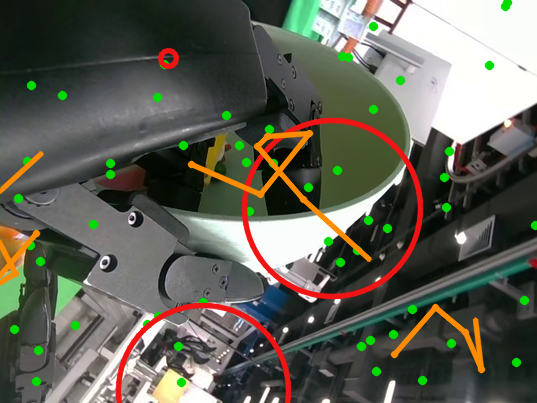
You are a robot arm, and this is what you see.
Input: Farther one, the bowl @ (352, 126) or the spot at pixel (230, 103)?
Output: The bowl @ (352, 126).
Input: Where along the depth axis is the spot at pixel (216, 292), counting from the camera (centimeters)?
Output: 11.4 cm.
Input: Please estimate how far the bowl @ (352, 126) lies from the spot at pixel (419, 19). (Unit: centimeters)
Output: 205.1 cm.
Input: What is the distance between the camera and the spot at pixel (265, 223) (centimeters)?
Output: 11.3 cm.
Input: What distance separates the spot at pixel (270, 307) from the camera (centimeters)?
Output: 723.1 cm.
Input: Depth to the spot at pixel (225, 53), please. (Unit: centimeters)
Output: 7.7 cm.
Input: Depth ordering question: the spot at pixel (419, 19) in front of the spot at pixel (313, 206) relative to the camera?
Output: No.
